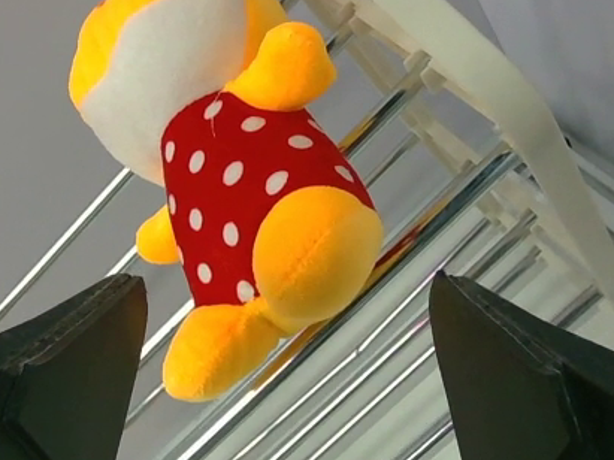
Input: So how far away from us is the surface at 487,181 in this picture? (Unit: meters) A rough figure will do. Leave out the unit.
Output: 0.21
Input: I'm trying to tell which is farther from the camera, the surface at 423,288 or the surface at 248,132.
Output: surface at 423,288
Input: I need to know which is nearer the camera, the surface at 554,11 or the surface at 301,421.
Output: surface at 554,11
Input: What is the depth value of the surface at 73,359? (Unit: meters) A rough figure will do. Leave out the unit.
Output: 0.10
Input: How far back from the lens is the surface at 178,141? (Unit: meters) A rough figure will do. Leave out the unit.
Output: 0.21
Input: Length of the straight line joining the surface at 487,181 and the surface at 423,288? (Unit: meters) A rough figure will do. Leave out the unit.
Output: 0.39
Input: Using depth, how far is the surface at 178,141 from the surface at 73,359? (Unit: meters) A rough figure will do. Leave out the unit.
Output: 0.12
